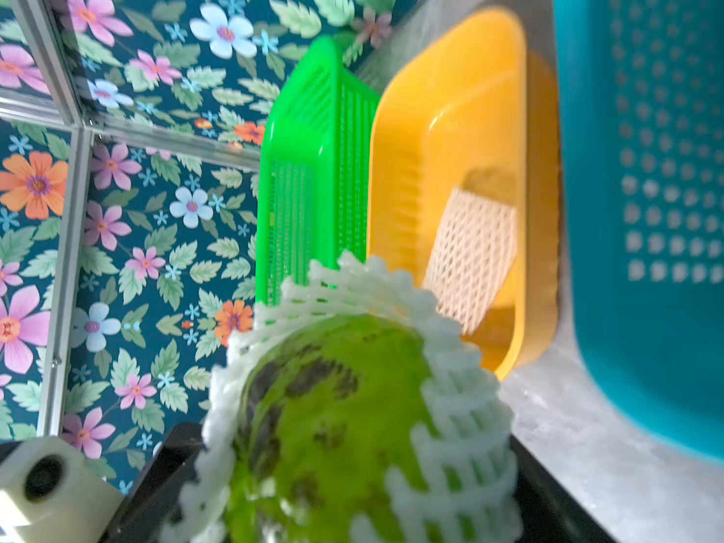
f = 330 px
If I'm looking through this camera, how far away is the spot at pixel column 702, row 28?
[A] 159 millimeters [B] 303 millimeters

[A]

How far is the spot at pixel column 702, row 28 away from the spot at pixel column 118, row 72?
[A] 1175 millimeters [B] 426 millimeters [C] 708 millimeters [D] 1949 millimeters

[C]

How long would a straight line from the spot at pixel column 704, row 238 to the spot at pixel column 669, row 452 be?
[A] 240 millimeters [B] 115 millimeters

[B]

Report the point-to-point distance between the spot at pixel column 427, row 92 and the spot at pixel column 198, row 329.
[A] 680 millimeters [B] 1371 millimeters

[A]

whats closer to the camera the spot at pixel column 669, row 452 or the spot at pixel column 198, row 329
[A] the spot at pixel column 198, row 329 [B] the spot at pixel column 669, row 452

[B]

Figure out whether the spot at pixel column 118, row 72 or the spot at pixel column 427, row 92 is nearer the camera.
[A] the spot at pixel column 118, row 72 [B] the spot at pixel column 427, row 92

[B]

